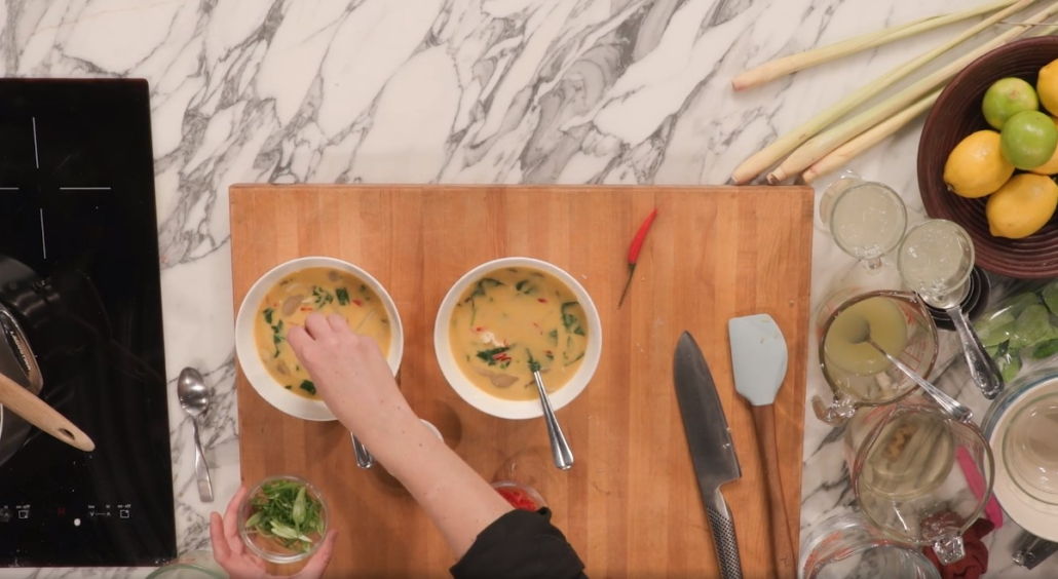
- Camera-to-silver spoon at (196, 409) range?
- ~1.27 metres
- In this image, is the spot at pixel (421, 5) over 2 metres away from the camera? Write 1 for yes and 0 for no.
- 0
- What is the depth value of the bowl of creamy soup at (517, 337)?
- ~1.18 metres
- What's the depth of the glass pitcher at (919, 474) in this frame?
- ~1.22 metres
- I'm checking: the red chili pepper at (636, 251) further than 2.3 metres from the camera? Write 1 for yes and 0 for no.
- 0
- depth of the spot at pixel (884, 119)
- ~1.24 metres
- Give me the range from the camera to the spot at pixel (531, 156).
- ~1.26 metres
- What's the camera depth reading for the spot at pixel (540, 49)?
- ~1.25 metres
